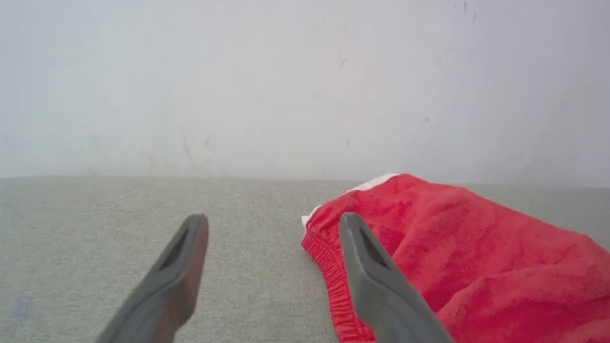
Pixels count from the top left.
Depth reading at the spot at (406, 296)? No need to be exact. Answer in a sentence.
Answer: The distance from the camera to the spot at (406, 296) comes out to 7 centimetres.
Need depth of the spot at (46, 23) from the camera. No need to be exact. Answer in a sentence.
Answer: The camera depth at the spot at (46, 23) is 44 centimetres.
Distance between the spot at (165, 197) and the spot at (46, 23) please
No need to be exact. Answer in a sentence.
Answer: The real-world distance between the spot at (165, 197) and the spot at (46, 23) is approximately 31 centimetres.
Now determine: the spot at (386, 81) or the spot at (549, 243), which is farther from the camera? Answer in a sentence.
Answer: Ranking the spot at (386, 81) and the spot at (549, 243) by depth, the farther comes out as the spot at (386, 81).
